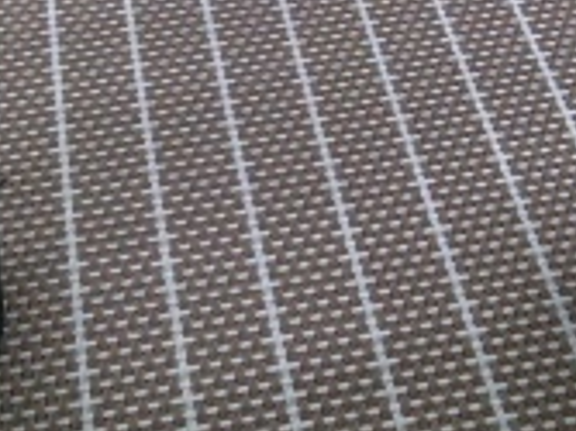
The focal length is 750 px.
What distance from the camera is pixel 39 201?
0.108 metres

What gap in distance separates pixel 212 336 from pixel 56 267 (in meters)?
0.024

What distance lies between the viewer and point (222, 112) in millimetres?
115

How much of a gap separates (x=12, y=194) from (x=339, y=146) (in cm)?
4.9

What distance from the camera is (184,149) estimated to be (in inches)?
4.40

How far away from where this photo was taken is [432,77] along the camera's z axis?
11.9 centimetres

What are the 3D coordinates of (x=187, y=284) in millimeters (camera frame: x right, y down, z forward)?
(-14, 9, 103)

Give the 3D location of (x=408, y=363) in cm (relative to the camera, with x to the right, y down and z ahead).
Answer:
(1.6, 1.9, 10.1)

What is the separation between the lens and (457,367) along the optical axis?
3.97 inches

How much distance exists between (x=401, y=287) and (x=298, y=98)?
0.110ft

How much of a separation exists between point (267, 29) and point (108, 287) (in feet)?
0.162

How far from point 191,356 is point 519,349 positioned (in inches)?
1.70

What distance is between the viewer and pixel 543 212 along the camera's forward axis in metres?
0.111

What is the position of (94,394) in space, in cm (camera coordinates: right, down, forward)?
(-2.5, 2.3, 9.7)

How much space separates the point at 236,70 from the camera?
0.118 metres

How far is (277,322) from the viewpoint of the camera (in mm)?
102

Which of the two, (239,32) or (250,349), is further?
(239,32)

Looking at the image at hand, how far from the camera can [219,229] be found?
0.107 metres

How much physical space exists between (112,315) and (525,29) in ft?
0.264

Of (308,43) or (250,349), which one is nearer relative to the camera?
(250,349)
